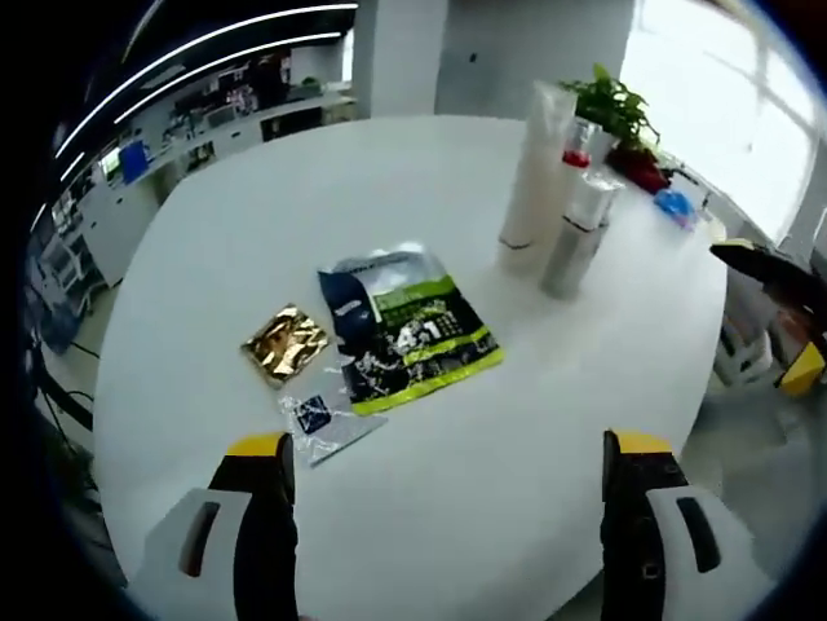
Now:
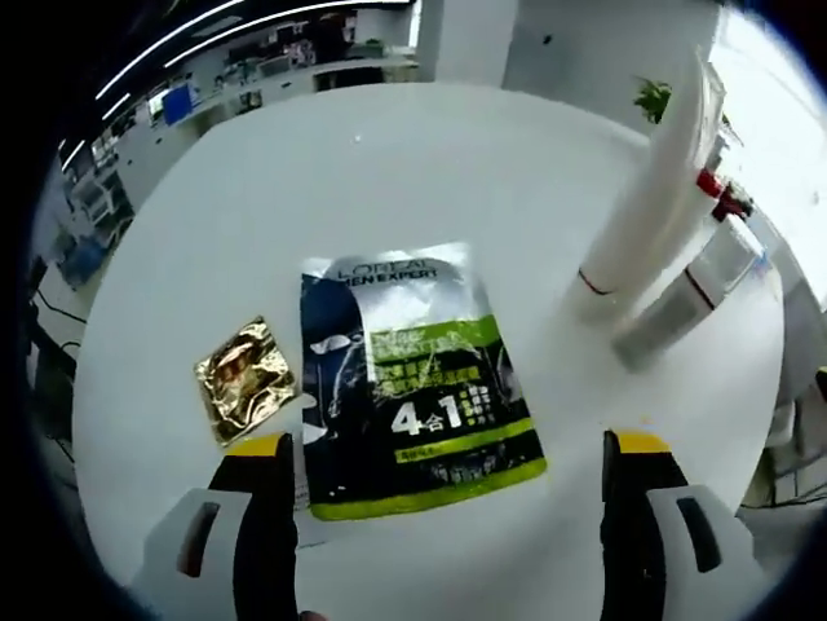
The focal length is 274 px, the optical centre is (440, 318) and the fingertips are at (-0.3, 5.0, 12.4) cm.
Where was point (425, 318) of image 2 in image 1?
[406, 283]
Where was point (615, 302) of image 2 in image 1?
[532, 253]
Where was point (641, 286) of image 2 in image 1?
[548, 239]
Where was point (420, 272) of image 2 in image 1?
[396, 259]
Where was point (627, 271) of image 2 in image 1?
[530, 227]
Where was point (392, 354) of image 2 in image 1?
[389, 305]
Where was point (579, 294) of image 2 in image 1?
[505, 254]
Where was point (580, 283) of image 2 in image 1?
[503, 246]
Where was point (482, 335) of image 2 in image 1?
[444, 287]
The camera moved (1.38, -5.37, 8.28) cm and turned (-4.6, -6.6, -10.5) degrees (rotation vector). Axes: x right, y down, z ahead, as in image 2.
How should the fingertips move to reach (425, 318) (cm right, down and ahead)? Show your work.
Match in image 1: (406, 283)
Lens distortion: small
With the camera's turn undone = (406, 283) rotated by (4.6, 6.6, 10.5) degrees = (446, 258)
Disparity in y = 258 - 318 = -60 px
Pixels from centre = 258 - 318 = -60 px
Depth = (focal length × move down - pixels from centre × move ahead) / disparity = (274 × (-5.37) - (-60) × 8.28) / (-60) = (-1471.38 - (-496.8)) / (-60) = -974.58 / (-60) = 16.2 cm
Right of the camera = (x - centre x) × depth / focal length = (425 - 440) × 16.2 / 274 = -0.9 cm
Down from the camera = (y - centre y) × depth / focal length = (318 - 318) × 16.2 / 274 = 0.0 cm
Offset = (right, down, depth) - fingertips = (-0.9, 0.0, 16.2) - (-0.3, 5.0, 12.4) = (-0.6, -5.0, 3.8) cm
Between the fingers? no
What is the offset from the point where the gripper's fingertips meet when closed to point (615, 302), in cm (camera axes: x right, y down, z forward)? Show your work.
Match in image 1: (532, 253)
Lens distortion: noticeable, but triangulation still works here
With the camera's turn undone = (532, 253) rotated by (4.6, 6.6, 10.5) degrees = (584, 248)
Disparity in y = 248 - 302 = -54 px
Pixels from centre = 248 - 318 = -70 px
Depth = (focal length × move down - pixels from centre × move ahead) / disparity = (274 × (-5.37) - (-70) × 8.28) / (-54) = (-1471.38 - (-579.6)) / (-54) = -891.78 / (-54) = 16.5 cm
Right of the camera ≈ 12.4 cm
Down from the camera ≈ -1.2 cm
Offset = (right, down, depth) - fingertips = (12.4, -1.2, 16.5) - (-0.3, 5.0, 12.4) = (12.7, -6.2, 4.1) cm
Between the fingers? no
